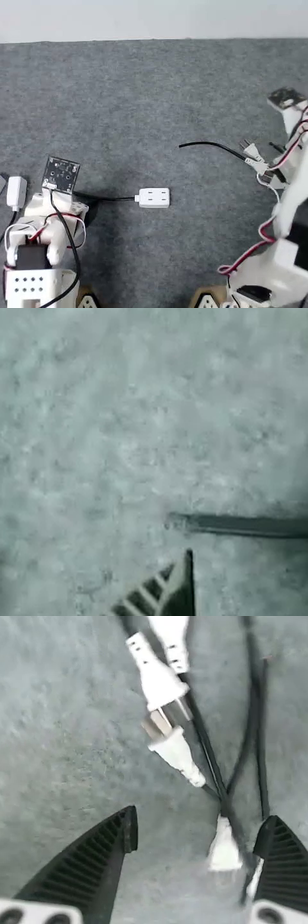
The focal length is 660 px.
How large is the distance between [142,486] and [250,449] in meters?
0.03

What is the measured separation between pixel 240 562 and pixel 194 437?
0.04 metres

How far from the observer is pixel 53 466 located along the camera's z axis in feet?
0.62

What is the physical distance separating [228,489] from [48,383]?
0.205 feet

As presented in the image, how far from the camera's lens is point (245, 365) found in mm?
180

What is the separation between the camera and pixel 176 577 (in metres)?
0.12

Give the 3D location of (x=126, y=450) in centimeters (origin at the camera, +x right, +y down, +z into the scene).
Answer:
(-0.7, -0.3, 18.4)

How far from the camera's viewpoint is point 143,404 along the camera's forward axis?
0.19 metres

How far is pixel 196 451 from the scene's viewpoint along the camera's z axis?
0.18m

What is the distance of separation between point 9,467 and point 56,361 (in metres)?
0.03

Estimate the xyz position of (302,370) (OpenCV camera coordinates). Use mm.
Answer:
(40, -25, 174)

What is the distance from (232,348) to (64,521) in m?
0.07

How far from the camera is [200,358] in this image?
18.5cm

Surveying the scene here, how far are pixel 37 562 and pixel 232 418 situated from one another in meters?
0.07

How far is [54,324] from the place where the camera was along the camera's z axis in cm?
20.2

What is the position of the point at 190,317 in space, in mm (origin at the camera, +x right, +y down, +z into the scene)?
(10, -41, 189)

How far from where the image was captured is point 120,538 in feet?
0.59

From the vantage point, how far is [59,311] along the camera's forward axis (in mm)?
203
